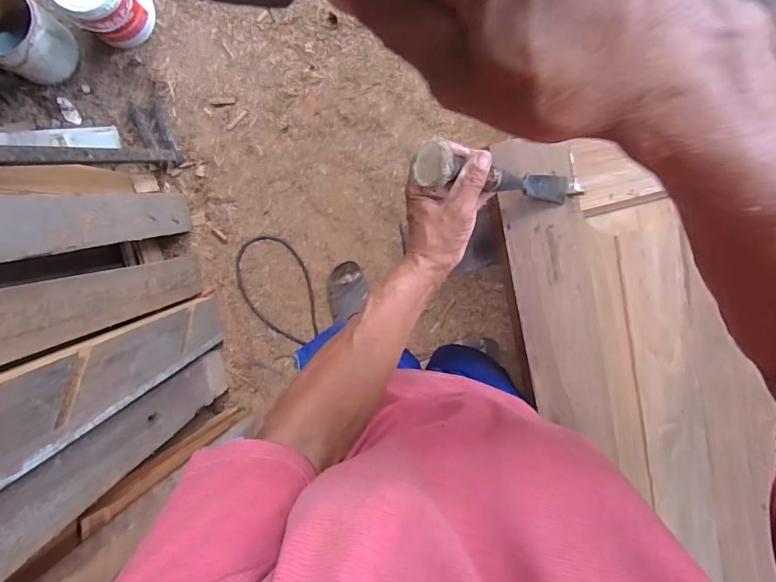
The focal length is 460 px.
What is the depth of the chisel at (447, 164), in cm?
51.4
